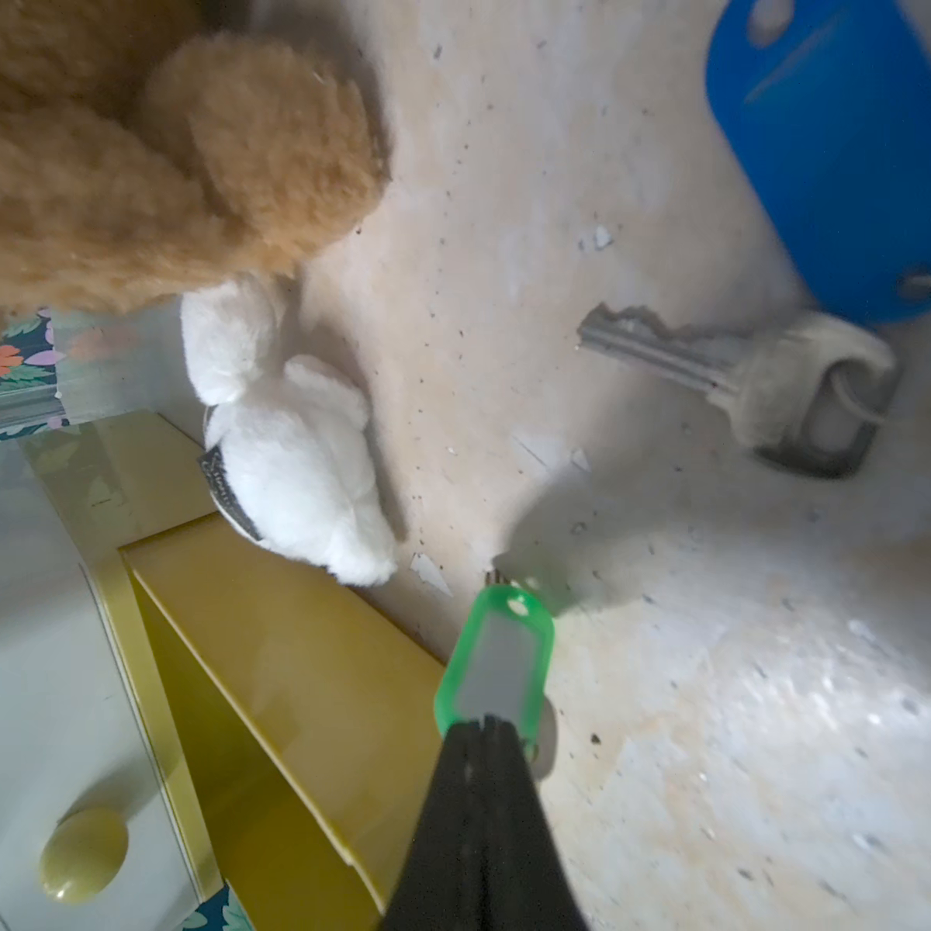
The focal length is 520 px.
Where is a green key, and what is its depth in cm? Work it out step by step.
Location: (496, 652)
Edge pixels: (454, 650), (546, 677)
Apparent span = sqrt((546 - 454)**2 + (677 - 650)**2) = 96 px
Physical span ~ 2.1 cm
Distance from the camera = focal length * physical span / apparent span = 520 * 2.1 / 96 = 11.4 cm
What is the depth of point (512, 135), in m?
0.107
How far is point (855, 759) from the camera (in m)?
0.093
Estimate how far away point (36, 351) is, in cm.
65.7
